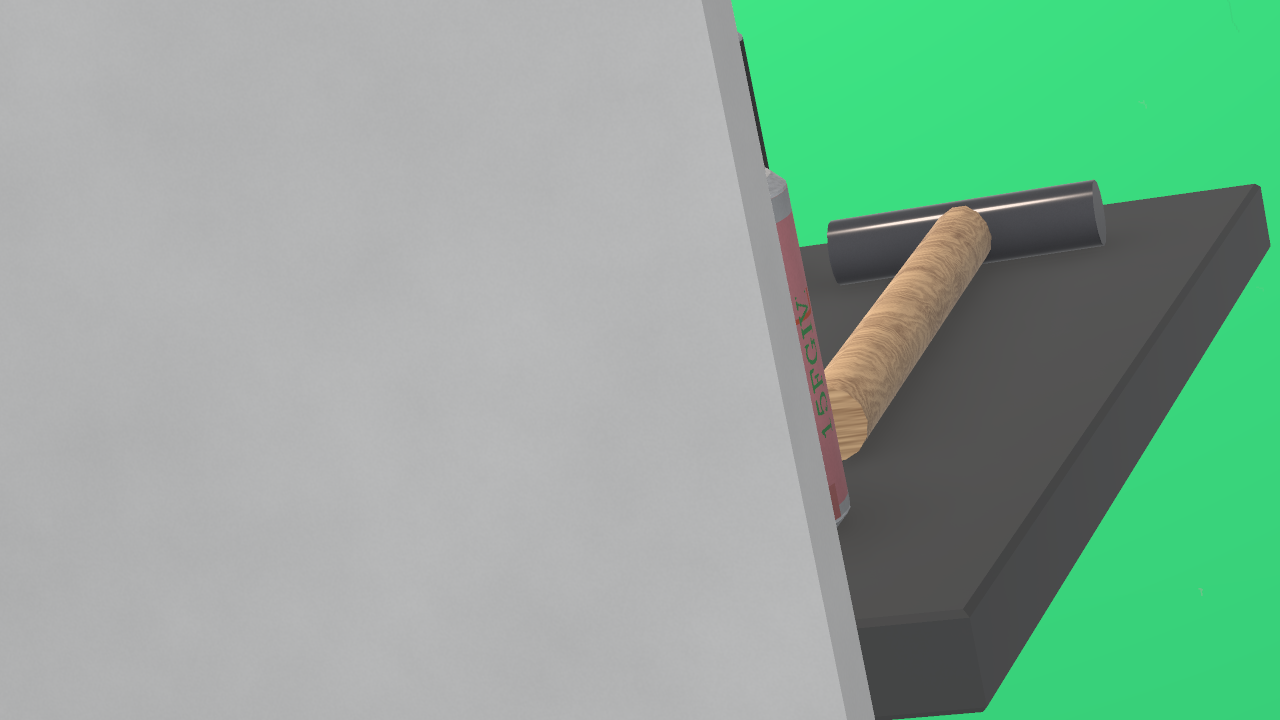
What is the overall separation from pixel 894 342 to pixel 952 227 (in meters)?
0.170

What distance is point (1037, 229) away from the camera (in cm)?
133.2

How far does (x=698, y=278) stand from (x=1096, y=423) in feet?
1.176

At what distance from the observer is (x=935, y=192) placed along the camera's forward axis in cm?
181.1

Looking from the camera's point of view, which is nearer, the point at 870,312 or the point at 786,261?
the point at 786,261

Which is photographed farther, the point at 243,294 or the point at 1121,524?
the point at 1121,524

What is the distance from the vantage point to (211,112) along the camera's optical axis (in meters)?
0.770

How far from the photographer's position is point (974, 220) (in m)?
1.329

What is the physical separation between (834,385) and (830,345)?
0.591ft

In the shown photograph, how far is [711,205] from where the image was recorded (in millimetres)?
737

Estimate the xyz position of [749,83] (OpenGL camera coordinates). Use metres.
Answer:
(0.045, 0.114, -1.373)

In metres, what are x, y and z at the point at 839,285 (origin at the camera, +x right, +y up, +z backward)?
(0.082, 0.031, -1.370)

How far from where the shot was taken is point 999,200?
134.2cm

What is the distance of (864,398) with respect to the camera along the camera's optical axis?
1.085 meters

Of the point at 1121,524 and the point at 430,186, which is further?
the point at 1121,524

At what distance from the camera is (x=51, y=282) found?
79.6 centimetres

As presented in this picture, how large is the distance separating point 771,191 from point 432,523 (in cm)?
23.6

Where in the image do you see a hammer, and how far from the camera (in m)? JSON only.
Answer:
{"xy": [934, 280], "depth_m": 1.233}
